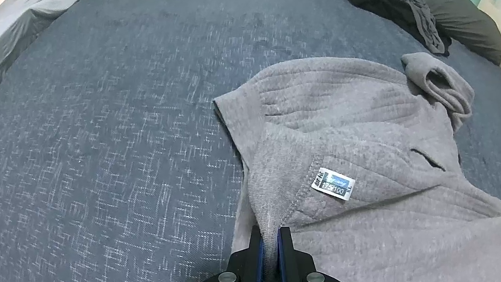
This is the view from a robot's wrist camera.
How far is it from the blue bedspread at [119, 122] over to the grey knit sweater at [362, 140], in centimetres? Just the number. 24.8
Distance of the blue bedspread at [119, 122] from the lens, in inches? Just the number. 8.4
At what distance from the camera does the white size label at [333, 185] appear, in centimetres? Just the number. 15.5
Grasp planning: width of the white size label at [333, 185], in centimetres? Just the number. 1.7
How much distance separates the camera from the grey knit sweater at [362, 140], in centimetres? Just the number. 17.4
